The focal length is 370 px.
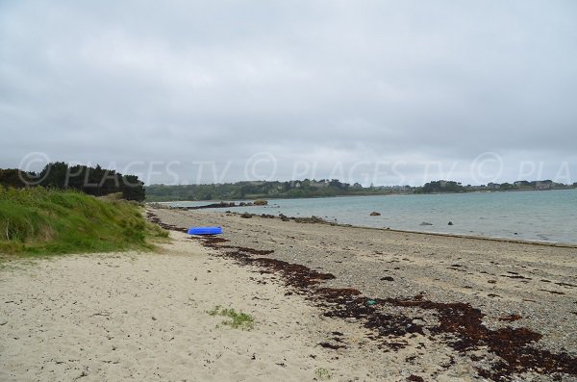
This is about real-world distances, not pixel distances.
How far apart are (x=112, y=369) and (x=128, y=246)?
11.4 m

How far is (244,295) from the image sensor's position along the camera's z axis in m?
10.6

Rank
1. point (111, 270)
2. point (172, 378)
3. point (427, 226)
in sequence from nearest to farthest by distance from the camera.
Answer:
1. point (172, 378)
2. point (111, 270)
3. point (427, 226)

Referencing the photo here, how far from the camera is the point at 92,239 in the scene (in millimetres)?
15141

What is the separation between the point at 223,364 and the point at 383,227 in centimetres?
3826

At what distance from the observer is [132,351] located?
20.0 ft

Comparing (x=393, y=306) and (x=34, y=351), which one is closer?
(x=34, y=351)

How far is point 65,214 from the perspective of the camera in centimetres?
1633

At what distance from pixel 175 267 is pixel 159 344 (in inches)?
290

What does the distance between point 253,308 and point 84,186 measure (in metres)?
62.0

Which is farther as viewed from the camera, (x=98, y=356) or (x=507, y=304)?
(x=507, y=304)

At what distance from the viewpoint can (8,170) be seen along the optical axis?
37969 mm

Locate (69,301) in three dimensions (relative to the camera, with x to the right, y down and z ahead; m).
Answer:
(-4.74, 2.39, 8.04)

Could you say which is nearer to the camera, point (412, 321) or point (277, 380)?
point (277, 380)

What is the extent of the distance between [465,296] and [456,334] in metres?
3.65

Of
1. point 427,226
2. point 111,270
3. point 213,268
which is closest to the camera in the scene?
point 111,270

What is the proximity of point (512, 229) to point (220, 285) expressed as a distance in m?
34.8

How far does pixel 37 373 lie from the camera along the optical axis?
4.94 meters

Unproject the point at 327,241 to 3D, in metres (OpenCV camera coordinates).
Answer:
(2.85, 3.73, 27.20)

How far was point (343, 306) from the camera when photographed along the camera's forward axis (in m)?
10.2

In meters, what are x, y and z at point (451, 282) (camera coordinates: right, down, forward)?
(5.91, 3.31, 13.47)

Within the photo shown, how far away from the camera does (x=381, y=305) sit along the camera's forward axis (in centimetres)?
1026

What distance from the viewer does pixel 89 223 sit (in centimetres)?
1711
